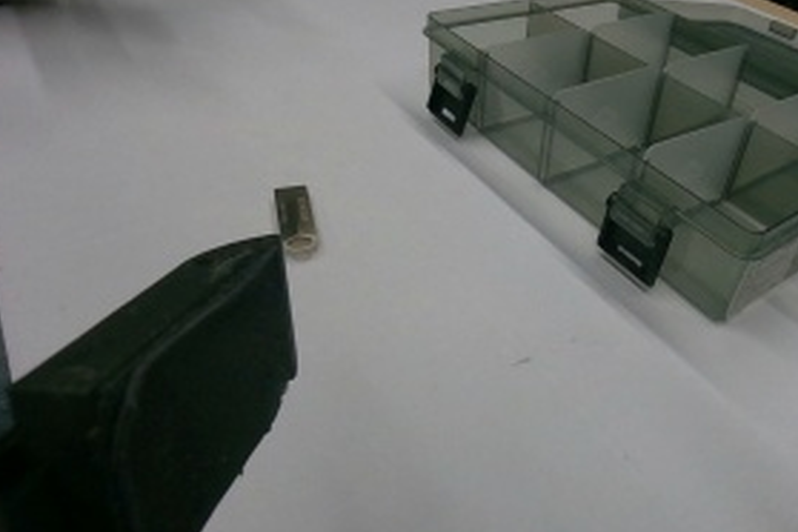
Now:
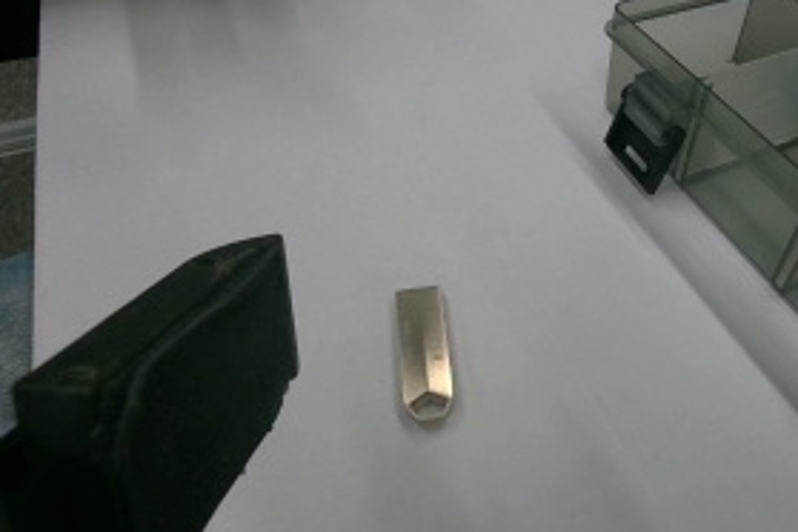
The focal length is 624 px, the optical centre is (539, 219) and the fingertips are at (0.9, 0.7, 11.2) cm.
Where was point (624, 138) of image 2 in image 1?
[440, 102]
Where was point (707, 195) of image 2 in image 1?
[502, 137]
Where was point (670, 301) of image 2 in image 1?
[471, 193]
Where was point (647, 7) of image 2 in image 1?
[455, 18]
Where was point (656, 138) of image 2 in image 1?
[457, 94]
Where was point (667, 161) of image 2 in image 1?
[467, 110]
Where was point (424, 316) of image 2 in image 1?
[296, 200]
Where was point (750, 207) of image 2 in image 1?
[528, 138]
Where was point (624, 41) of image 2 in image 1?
[438, 38]
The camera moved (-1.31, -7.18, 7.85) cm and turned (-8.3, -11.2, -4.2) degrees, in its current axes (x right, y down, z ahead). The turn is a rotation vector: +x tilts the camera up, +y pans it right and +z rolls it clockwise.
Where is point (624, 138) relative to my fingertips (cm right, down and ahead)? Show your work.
In image 1: (440, 102)
Lens distortion: small
Without the rotation = (440, 102) rotated by (8.3, 11.2, 4.2) degrees = (574, 4)
Parallax in y = 4 - 138 = -134 px
Pixels from centre = 4 - 219 = -215 px
Depth = (focal length × move down - pixels from centre × move ahead) / parallax = (624 × (-7.18) - (-215) × 7.85) / (-134) = (-4480.32 - (-1687.75)) / (-134) = -2792.57 / (-134) = 20.8 cm
Right of the camera = (x - centre x) × depth / focal length = (624 - 539) × 20.8 / 624 = 2.8 cm
Down from the camera = (y - centre y) × depth / focal length = (138 - 219) × 20.8 / 624 = -2.7 cm
Offset = (right, down, depth) - fingertips = (2.8, -2.7, 20.8) - (0.9, 0.7, 11.2) = (1.9, -3.4, 9.6) cm
Between the fingers? no
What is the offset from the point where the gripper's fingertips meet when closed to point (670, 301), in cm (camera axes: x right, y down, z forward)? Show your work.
In image 1: (471, 193)
Lens distortion: small
Without the rotation = (471, 193) rotated by (8.3, 11.2, 4.2) degrees = (599, 101)
Parallax in y = 101 - 301 = -200 px
Pixels from centre = 101 - 219 = -118 px
Depth = (focal length × move down - pixels from centre × move ahead) / parallax = (624 × (-7.18) - (-118) × 7.85) / (-200) = (-4480.32 - (-926.3)) / (-200) = -3554.02 / (-200) = 17.8 cm
Right of the camera = (x - centre x) × depth / focal length = (670 - 539) × 17.8 / 624 = 3.7 cm
Down from the camera = (y - centre y) × depth / focal length = (301 - 219) × 17.8 / 624 = 2.3 cm
Offset = (right, down, depth) - fingertips = (3.7, 2.3, 17.8) - (0.9, 0.7, 11.2) = (2.8, 1.6, 6.6) cm
Between the fingers? no
